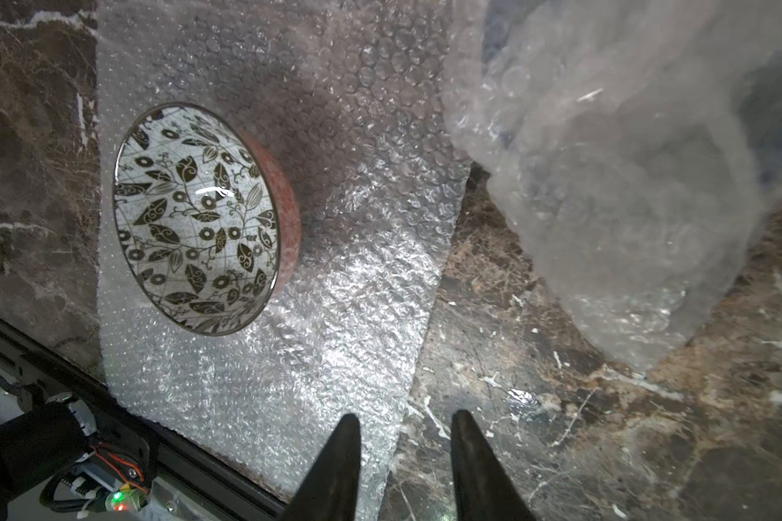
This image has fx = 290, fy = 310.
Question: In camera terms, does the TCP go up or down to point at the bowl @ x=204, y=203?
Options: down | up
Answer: up

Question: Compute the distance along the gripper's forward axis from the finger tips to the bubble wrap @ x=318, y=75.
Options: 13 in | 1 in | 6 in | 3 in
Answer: 6 in

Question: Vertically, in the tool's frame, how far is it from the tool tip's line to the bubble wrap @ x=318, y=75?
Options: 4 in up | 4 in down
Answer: 4 in up

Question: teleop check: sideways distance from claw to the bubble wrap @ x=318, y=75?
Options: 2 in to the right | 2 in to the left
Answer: 2 in to the left

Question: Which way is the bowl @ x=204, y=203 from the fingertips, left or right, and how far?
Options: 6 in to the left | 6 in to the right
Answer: 6 in to the left

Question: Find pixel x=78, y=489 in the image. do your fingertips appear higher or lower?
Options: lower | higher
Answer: higher

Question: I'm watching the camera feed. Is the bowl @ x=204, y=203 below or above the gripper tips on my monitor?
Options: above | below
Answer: above

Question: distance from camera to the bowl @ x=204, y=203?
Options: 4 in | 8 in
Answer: 8 in

